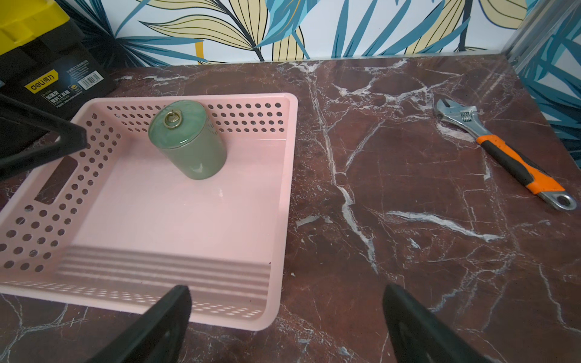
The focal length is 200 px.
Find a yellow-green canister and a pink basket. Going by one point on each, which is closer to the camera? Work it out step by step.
Yellow-green canister: at (182, 132), depth ≈ 25.9 cm
Pink basket: at (138, 230), depth ≈ 30.0 cm
Compare the depths: 25.9 < 30.0
Closer to the camera: yellow-green canister
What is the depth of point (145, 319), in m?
0.072
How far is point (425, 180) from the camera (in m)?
0.291
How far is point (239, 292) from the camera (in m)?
0.247
